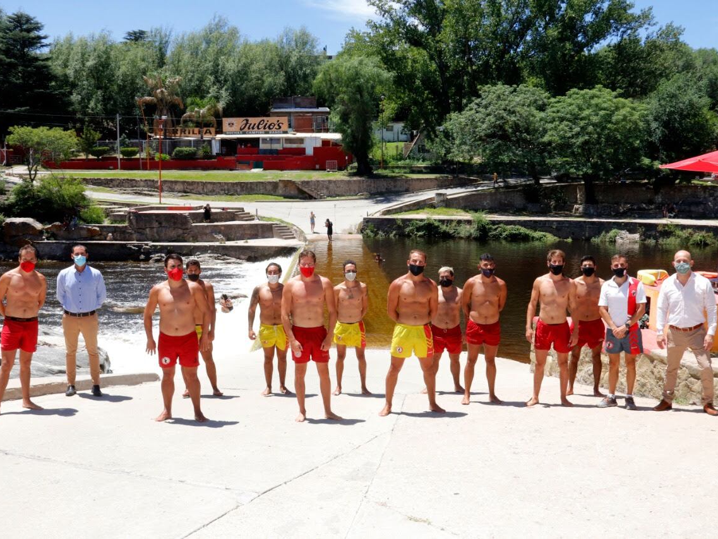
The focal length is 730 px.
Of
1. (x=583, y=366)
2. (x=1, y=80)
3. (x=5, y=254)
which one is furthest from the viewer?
(x=1, y=80)

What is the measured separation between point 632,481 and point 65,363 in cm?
953

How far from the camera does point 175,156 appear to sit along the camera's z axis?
56.9 meters

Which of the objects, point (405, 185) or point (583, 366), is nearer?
point (583, 366)

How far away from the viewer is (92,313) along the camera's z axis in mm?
9424

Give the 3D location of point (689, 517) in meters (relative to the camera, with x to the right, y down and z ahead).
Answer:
(2.37, 1.78, 5.26)

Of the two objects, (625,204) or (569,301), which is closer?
(569,301)

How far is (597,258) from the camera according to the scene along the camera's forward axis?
1414 inches

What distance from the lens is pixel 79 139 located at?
186ft

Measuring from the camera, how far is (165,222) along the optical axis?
3709 centimetres

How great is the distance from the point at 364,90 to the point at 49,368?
4191cm

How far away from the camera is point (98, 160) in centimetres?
5589

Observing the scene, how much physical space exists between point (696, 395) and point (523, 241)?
110 feet

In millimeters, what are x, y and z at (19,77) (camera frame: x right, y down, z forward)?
(-27569, -15578, 59332)

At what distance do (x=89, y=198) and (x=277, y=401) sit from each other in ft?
116

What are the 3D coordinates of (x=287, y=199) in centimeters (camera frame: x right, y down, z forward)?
(-464, -452, 4717)

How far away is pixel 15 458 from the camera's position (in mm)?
6383

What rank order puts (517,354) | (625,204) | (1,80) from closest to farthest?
(517,354) → (625,204) → (1,80)

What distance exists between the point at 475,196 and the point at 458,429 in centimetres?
4185

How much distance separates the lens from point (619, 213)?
48.5 metres

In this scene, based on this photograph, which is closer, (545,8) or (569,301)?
(569,301)

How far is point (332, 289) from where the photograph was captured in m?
8.30

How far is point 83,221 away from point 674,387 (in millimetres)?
35395
